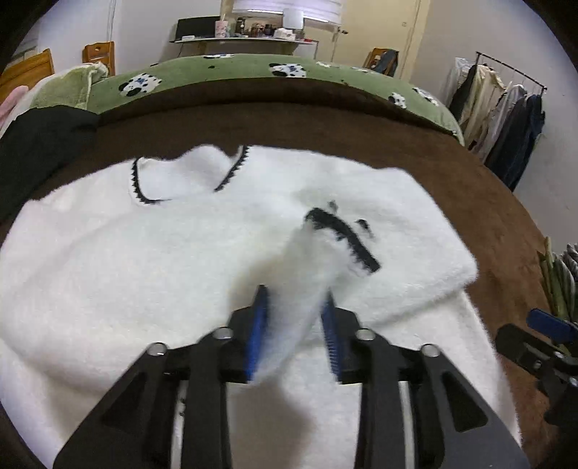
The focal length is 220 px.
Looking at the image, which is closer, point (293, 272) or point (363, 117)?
point (293, 272)

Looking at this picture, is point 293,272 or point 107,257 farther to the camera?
point 107,257

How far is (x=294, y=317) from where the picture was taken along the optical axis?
0.348 feet

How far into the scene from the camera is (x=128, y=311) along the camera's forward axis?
0.388 ft

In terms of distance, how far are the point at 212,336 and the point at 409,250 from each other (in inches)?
6.27

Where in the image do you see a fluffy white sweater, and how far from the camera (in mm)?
(119, 260), 144 mm

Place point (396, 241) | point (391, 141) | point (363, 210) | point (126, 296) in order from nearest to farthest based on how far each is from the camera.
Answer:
point (126, 296) < point (396, 241) < point (363, 210) < point (391, 141)

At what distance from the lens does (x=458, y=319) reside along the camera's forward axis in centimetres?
14.2

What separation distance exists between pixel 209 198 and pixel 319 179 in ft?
0.396

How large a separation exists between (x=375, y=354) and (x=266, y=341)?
0.199ft

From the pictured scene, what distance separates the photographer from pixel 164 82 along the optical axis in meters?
0.382

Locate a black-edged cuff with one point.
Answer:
(343, 242)

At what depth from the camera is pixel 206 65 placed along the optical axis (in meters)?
0.415

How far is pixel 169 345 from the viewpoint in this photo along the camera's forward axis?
0.362 feet

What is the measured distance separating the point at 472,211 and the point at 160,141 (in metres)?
0.578

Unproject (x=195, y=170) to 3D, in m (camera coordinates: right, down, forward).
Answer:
(-0.111, -0.080, 0.238)

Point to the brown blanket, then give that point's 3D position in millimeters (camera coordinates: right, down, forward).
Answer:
(325, 119), at (84, -278, 462)

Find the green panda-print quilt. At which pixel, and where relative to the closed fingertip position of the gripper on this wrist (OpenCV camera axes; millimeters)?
[217, 78], offset (-177, -425, 285)

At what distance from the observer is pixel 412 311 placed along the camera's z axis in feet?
0.480

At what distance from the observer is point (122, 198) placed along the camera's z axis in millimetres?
193

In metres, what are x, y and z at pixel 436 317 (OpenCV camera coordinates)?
(0.120, 0.066, 0.144)
